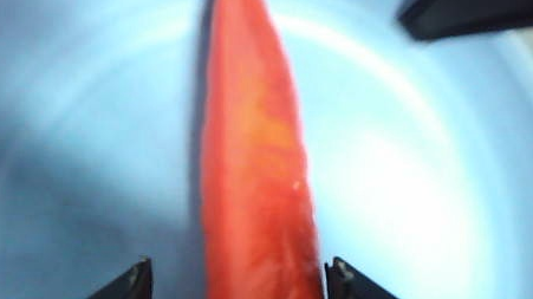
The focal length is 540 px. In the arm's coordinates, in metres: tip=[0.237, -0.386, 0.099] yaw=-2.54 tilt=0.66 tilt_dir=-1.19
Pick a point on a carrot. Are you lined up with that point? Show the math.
Carrot: at (257, 181)
Where the gripper would land if it went straight down: (235, 280)
Gap right in the image ≈ 0.007 m
Gap up in the image ≈ 0.028 m
Image right, in the arm's axes = (cos(yaw), sin(yaw)) = (cos(-2.54), sin(-2.54)) = (-0.824, -0.566)
Image up, in the arm's axes = (-sin(yaw), cos(yaw)) = (0.566, -0.824)
Move = gap right × image right + gap up × image up = 0.007 × (-0.824, -0.566) + 0.028 × (0.566, -0.824) = (0.010, -0.027) m
Goal = tip + move = (0.237, -0.386) + (0.010, -0.027) = (0.247, -0.413) m
Distance to move = √(0.010² + (-0.027)²) = 0.029 m
Lined up (within 0.02 m)? 0.029 ≥ 0.02, so no
